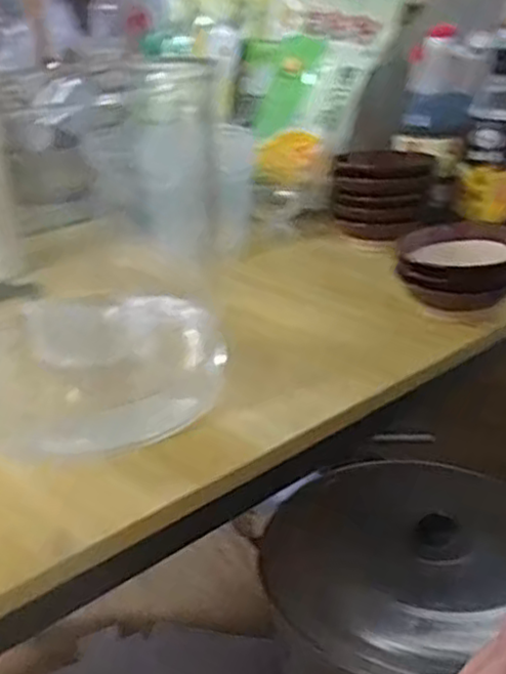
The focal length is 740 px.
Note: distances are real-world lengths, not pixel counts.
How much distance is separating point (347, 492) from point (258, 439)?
55.4 cm

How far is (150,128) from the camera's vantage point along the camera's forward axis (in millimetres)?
834

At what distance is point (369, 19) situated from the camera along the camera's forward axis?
95.8 centimetres

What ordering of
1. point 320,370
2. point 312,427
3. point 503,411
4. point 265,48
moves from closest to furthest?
point 312,427 < point 320,370 < point 265,48 < point 503,411

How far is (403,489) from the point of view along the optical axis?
41.87 inches

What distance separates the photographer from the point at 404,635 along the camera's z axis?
0.864 m

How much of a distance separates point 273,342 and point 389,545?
44.6 centimetres

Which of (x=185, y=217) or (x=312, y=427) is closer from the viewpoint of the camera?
(x=312, y=427)

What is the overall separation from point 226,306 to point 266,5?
1.704ft

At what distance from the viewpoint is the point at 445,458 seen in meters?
1.205

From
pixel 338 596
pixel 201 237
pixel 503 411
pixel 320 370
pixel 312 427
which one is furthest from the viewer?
pixel 503 411

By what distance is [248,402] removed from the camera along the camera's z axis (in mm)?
591

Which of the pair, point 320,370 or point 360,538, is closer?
point 320,370

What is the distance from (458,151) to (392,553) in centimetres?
51.0

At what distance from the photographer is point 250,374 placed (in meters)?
0.630

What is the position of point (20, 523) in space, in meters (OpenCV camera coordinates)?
(-0.146, 0.117, 0.444)

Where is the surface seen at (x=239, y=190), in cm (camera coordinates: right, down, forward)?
(-1.7, -16.2, 87.8)

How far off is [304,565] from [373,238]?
43.9 cm

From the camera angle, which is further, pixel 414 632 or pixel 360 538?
pixel 360 538

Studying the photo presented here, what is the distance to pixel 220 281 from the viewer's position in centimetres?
81.3

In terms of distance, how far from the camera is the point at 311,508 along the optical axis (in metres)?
1.032

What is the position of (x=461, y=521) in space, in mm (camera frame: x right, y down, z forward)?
(293, 261, 1020)

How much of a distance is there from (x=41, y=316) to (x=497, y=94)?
0.558 m
